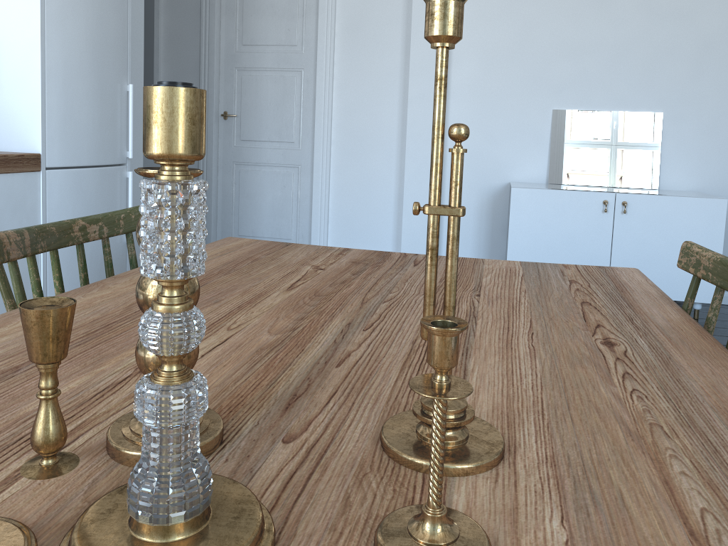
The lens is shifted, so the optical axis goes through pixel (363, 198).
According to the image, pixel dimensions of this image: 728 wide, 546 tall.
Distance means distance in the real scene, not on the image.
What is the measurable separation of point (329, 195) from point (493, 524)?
4202mm

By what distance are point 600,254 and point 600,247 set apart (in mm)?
47

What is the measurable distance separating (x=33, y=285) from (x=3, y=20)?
1.89 metres

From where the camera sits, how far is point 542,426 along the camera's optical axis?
2.04 feet

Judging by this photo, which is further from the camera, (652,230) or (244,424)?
(652,230)

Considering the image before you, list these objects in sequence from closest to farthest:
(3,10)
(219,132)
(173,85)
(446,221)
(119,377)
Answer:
1. (173,85)
2. (119,377)
3. (3,10)
4. (446,221)
5. (219,132)

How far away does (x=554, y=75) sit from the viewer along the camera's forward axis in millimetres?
4234

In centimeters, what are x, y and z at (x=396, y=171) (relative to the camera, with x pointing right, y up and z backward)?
(23, 19, -452)

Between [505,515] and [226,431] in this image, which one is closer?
[505,515]

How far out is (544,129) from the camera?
4.28 m

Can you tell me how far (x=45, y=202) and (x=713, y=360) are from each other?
2.50 m

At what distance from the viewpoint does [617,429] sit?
617 millimetres

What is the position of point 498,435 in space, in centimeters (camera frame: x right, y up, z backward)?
(12, -22, -58)

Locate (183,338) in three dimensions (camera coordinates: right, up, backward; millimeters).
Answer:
(-113, -87, -390)

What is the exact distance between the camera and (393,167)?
452 centimetres

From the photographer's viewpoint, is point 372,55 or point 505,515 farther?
point 372,55

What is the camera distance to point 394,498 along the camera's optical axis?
0.49 metres

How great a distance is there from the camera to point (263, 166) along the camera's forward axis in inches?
189

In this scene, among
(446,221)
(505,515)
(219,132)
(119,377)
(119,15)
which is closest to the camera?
(505,515)

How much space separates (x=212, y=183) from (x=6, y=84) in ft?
7.55

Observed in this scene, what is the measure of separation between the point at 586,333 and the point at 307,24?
4.04 metres

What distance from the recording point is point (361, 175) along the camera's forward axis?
15.0 ft

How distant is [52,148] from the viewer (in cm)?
259
